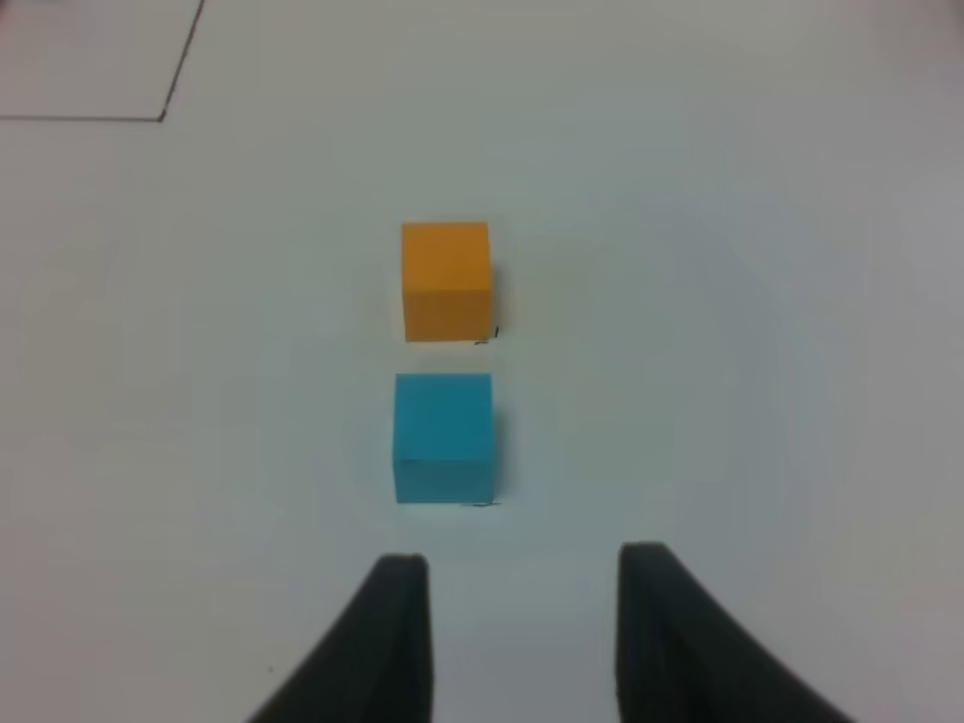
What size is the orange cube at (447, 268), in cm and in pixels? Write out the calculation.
Physical size ≈ 5.5 cm
Endpoints: (447, 223), (447, 339)
Apparent size = 339 − 223 = 116 px
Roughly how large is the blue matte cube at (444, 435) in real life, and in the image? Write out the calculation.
Physical size ≈ 5.4 cm
Endpoints: (444, 375), (444, 502)
Apparent size = 502 − 375 = 127 px
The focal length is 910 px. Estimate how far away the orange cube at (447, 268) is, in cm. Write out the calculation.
Depth = focal length × physical size / apparent size = 910 × 5.5 / 116 = 43.1 cm
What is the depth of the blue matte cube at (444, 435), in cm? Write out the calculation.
Depth = focal length × physical size / apparent size = 910 × 5.4 / 127 = 38.7 cm
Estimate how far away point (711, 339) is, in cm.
44.7
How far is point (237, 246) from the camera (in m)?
0.472
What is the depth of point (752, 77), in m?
0.560
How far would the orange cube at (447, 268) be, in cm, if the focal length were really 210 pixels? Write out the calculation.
Depth = focal length × physical size / apparent size = 210 × 5.5 / 116 = 10.0 cm
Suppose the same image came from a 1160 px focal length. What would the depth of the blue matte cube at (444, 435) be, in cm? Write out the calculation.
Depth = focal length × physical size / apparent size = 1160 × 5.4 / 127 = 49.3 cm
